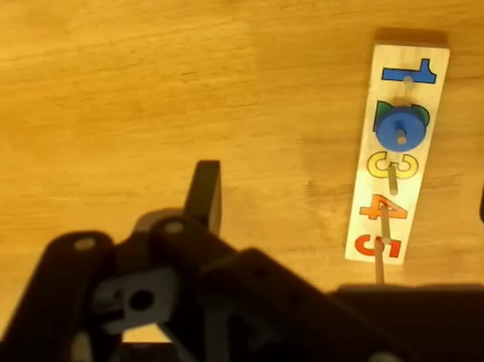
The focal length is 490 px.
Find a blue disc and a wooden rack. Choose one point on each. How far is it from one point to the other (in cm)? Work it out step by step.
Blue disc: at (390, 135), depth ≈ 38.6 cm
Wooden rack: at (420, 161), depth ≈ 40.5 cm
Difference across the image ≈ 3.7 cm
Depth difference = 40.5 - 38.6 = 1.9 cm
Total distance = √(difference across the image² + depth difference²) = √(3.7² + 1.9²) = 4.2 cm
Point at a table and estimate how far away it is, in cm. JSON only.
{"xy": [73, 103], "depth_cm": 43.3}
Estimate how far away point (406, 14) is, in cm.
35.3
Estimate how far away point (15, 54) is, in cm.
41.6
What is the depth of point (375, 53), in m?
0.36
